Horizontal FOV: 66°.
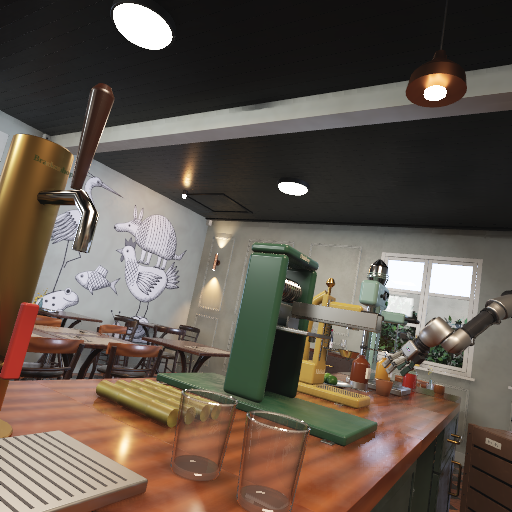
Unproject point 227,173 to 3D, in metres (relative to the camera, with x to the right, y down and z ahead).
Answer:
(-0.336, -0.972, 4.612)

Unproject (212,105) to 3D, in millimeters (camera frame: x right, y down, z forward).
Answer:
(-352, -1218, 3168)

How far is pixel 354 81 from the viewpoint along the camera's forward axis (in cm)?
253.0

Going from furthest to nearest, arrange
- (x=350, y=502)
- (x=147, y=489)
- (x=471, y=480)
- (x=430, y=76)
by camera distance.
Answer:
(x=471, y=480)
(x=430, y=76)
(x=350, y=502)
(x=147, y=489)

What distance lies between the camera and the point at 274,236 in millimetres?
6298

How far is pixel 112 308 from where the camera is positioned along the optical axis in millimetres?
5478

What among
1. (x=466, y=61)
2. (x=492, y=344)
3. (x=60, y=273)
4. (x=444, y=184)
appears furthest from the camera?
(x=60, y=273)

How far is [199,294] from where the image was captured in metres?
6.797

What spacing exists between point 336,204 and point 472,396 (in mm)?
2705

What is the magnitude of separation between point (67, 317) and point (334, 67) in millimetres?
3603

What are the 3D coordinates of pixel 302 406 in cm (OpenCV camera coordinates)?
(11.1, 35.9, 93.3)

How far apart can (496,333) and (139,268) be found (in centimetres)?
472.8

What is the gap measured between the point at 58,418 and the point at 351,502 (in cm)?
42.4

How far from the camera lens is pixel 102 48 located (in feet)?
8.896

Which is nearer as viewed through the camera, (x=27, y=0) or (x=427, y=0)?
(x=427, y=0)

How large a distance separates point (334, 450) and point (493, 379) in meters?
4.565

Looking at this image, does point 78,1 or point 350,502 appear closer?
point 350,502

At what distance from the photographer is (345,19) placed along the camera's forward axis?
2.055 metres

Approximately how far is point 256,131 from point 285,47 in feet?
2.659

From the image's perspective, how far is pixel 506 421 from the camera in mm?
4217

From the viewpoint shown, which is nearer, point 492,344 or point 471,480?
point 471,480

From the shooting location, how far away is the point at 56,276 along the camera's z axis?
4758 millimetres

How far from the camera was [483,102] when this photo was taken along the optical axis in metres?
2.225
